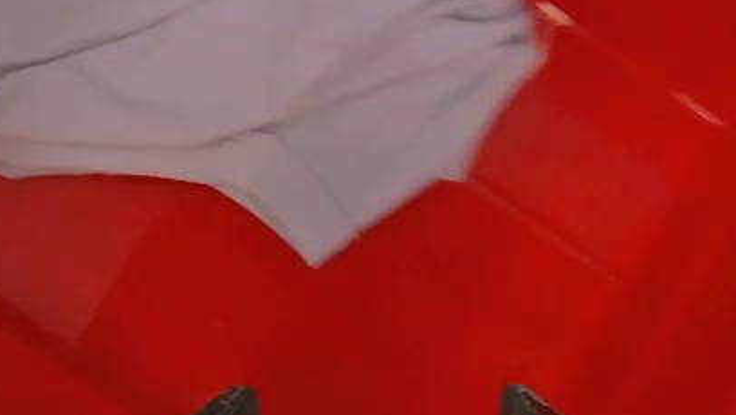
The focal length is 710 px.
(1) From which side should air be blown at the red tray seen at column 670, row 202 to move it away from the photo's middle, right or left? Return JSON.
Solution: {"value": "left"}
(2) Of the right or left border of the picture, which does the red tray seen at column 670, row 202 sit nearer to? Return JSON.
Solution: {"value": "right"}
